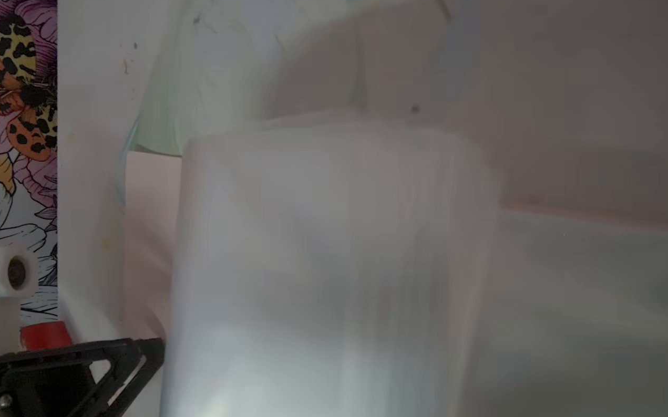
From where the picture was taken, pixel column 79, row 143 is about 13.0 inches away.
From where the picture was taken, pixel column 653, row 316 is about 3.8 inches away.
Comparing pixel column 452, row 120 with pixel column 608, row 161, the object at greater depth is pixel column 452, row 120.
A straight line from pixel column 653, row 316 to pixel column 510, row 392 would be 1.4 inches long.
